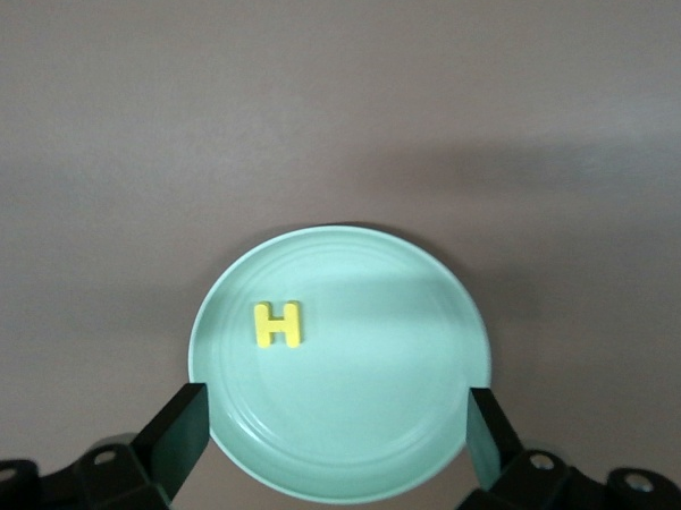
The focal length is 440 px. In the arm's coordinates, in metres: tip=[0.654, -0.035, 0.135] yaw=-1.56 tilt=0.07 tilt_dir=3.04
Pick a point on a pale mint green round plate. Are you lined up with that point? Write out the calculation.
Pale mint green round plate: pixel (430, 421)
Going straight down, the gripper lands at: (353, 301)
Error right in the image: about 0.053 m
Error up in the image: about -0.089 m
Image right, in the arm's axes = (cos(yaw), sin(yaw)) = (cos(-1.56), sin(-1.56)) = (0.011, -1.000)
Image up, in the arm's axes = (-sin(yaw), cos(yaw)) = (1.000, 0.011)
Move = error right * image right + error up * image up = 0.053 * (0.011, -1.000) + (-0.089) * (1.000, 0.011) = (-0.088, -0.054) m
Goal = tip + move = (0.654, -0.035) + (-0.088, -0.054) = (0.566, -0.089) m
Length of the move = sqrt((-0.088)^2 + (-0.054)^2) = 0.103 m
Lined up (within 0.02 m)? 0.103 >= 0.02, so no
